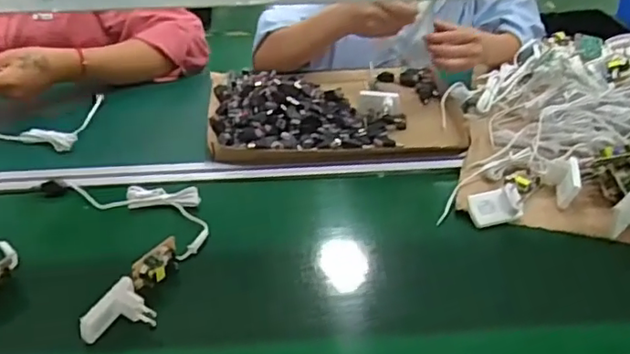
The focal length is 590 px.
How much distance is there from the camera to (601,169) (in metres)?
0.737

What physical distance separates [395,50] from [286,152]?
1.471 ft

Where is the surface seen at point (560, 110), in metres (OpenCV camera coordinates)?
(0.335, -0.090, 0.808)

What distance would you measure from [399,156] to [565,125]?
23.1 cm

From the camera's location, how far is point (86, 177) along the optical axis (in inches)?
30.22

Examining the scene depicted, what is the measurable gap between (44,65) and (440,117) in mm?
603

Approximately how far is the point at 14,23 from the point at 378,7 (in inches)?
26.06

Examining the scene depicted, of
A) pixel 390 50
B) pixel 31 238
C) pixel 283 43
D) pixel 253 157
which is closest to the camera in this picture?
pixel 31 238

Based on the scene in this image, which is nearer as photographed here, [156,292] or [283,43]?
[156,292]

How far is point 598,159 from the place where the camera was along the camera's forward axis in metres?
0.724

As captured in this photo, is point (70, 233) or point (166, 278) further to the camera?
point (70, 233)

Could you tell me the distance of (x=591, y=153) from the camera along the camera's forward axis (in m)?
0.757

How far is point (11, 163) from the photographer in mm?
968

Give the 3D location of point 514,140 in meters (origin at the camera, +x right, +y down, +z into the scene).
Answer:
(0.269, -0.050, 0.798)

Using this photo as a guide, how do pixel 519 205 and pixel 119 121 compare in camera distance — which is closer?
pixel 519 205

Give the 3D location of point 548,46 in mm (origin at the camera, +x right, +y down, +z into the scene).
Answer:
(406, -228, 1030)

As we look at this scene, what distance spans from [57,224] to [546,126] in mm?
645

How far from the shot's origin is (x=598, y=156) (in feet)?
2.375

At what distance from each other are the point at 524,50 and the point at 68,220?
0.787m

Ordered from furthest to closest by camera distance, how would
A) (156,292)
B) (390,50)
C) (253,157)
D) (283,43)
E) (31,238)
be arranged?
(390,50) > (283,43) > (253,157) > (31,238) > (156,292)

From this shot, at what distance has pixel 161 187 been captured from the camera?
71.4 centimetres

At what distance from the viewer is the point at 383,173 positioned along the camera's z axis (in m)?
0.771

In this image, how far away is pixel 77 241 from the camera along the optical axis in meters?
0.665
